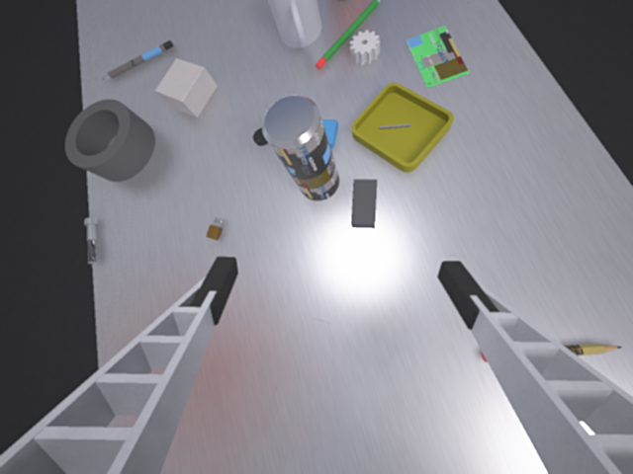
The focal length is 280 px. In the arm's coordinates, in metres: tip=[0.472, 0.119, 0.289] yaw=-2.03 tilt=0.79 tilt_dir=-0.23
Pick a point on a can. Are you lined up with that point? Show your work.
Can: at (302, 145)
Going straight down, the gripper lands at: (364, 293)
Offset right in the image: about -0.044 m
Offset up in the image: about 0.118 m
Image right, in the arm's axes = (cos(yaw), sin(yaw)) = (cos(-2.03), sin(-2.03)) = (-0.443, -0.896)
Image up, in the arm's axes = (-sin(yaw), cos(yaw)) = (0.896, -0.443)
Move = offset right * image right + offset up * image up = -0.044 * (-0.443, -0.896) + 0.118 * (0.896, -0.443) = (0.125, -0.013) m
Target = tip + move = (0.472, 0.119) + (0.125, -0.013) = (0.597, 0.106) m
Length of the move = sqrt(0.125^2 + (-0.013)^2) = 0.126 m
Lined up (within 0.02 m)? 0.126 >= 0.02, so no
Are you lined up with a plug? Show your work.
Plug: at (215, 229)
Going straight down, the gripper lands at: (364, 293)
Offset right in the image: about -0.194 m
Offset up in the image: about 0.081 m
Image right, in the arm's axes = (cos(yaw), sin(yaw)) = (cos(-2.03), sin(-2.03)) = (-0.443, -0.896)
Image up, in the arm's axes = (-sin(yaw), cos(yaw)) = (0.896, -0.443)
Move = offset right * image right + offset up * image up = -0.194 * (-0.443, -0.896) + 0.081 * (0.896, -0.443) = (0.159, 0.138) m
Target = tip + move = (0.472, 0.119) + (0.159, 0.138) = (0.631, 0.257) m
Length of the move = sqrt(0.159^2 + 0.138^2) = 0.211 m
Lined up (within 0.02 m)? 0.211 >= 0.02, so no
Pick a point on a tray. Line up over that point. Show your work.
Tray: at (402, 140)
Going straight down, the gripper lands at: (364, 293)
Offset right in the image: about 0.051 m
Offset up in the image: about 0.190 m
Image right, in the arm's axes = (cos(yaw), sin(yaw)) = (cos(-2.03), sin(-2.03)) = (-0.443, -0.896)
Image up, in the arm's axes = (-sin(yaw), cos(yaw)) = (0.896, -0.443)
Move = offset right * image right + offset up * image up = 0.051 * (-0.443, -0.896) + 0.190 * (0.896, -0.443) = (0.148, -0.130) m
Target = tip + move = (0.472, 0.119) + (0.148, -0.130) = (0.620, -0.011) m
Length of the move = sqrt(0.148^2 + (-0.130)^2) = 0.197 m
Already lined up (within 0.02 m)? 0.197 >= 0.02, so no
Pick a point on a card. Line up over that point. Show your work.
Card: at (437, 56)
Going straight down, the gripper lands at: (364, 293)
Offset right in the image: about 0.103 m
Offset up in the image: about 0.312 m
Image right, in the arm's axes = (cos(yaw), sin(yaw)) = (cos(-2.03), sin(-2.03)) = (-0.443, -0.896)
Image up, in the arm's axes = (-sin(yaw), cos(yaw)) = (0.896, -0.443)
Move = offset right * image right + offset up * image up = 0.103 * (-0.443, -0.896) + 0.312 * (0.896, -0.443) = (0.234, -0.231) m
Target = tip + move = (0.472, 0.119) + (0.234, -0.231) = (0.706, -0.112) m
Length of the move = sqrt(0.234^2 + (-0.231)^2) = 0.329 m
Already lined up (within 0.02 m)? 0.329 >= 0.02, so no
